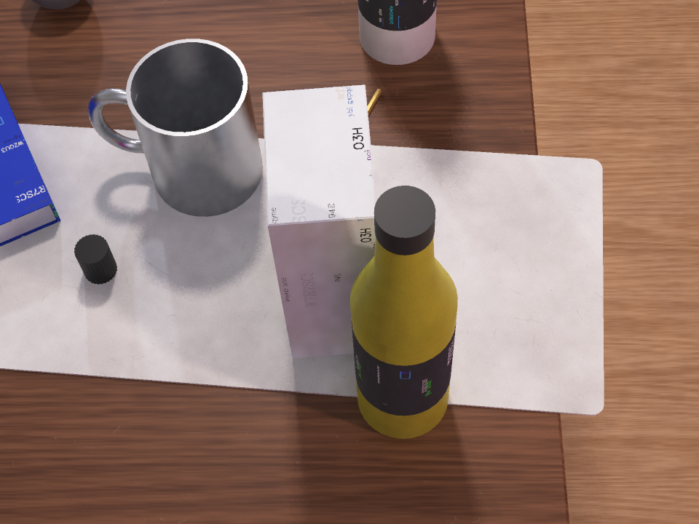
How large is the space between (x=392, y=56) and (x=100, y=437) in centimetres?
36.2

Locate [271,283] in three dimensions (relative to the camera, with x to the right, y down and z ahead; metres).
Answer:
(-0.055, 0.015, 0.813)

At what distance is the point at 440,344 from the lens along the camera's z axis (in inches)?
25.45

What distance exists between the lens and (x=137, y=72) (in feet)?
2.573

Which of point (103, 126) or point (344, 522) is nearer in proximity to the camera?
point (344, 522)

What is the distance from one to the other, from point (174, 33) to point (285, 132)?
1.004 feet

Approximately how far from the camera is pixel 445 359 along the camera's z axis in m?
0.673

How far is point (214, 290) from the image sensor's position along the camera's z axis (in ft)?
2.664

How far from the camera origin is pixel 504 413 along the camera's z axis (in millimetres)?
762

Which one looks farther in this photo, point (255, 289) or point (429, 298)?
point (255, 289)

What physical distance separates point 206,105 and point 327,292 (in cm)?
22.1

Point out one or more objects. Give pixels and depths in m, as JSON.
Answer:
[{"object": "cap", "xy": [95, 259], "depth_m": 0.793}, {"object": "mug", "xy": [185, 104], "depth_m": 0.850}]

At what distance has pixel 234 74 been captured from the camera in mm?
803

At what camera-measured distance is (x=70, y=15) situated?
0.942 metres

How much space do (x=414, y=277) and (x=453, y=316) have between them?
5.6 centimetres

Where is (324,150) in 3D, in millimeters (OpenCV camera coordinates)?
(-14, -63, 656)

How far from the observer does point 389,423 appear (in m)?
0.733

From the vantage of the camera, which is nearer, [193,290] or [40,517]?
[40,517]
